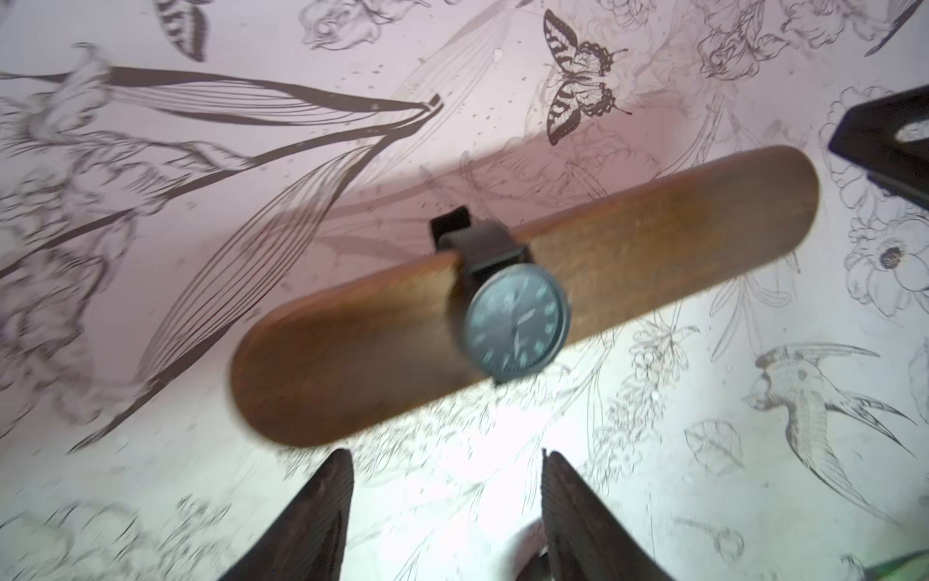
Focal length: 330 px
(1) how much sideways and how much vertical for the gripper to target the stand at (351,362)
(A) left by 3.4 cm / up by 1.5 cm
(B) right by 3.4 cm / up by 1.5 cm
Solution: (A)
(2) How much farther forward along the tool axis is the stand at (351,362) than the fingertips, in centimetres?
Solution: 2.6 cm
